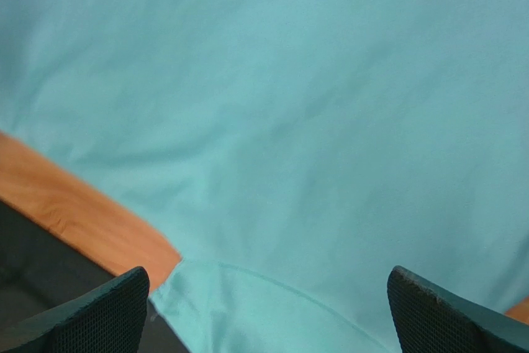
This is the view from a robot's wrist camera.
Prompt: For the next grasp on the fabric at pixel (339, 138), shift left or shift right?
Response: That's right.

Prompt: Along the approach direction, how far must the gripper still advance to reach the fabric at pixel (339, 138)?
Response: 13.1 centimeters forward.

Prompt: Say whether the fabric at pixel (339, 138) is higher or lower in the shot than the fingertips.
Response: The fabric at pixel (339, 138) is higher in the shot.

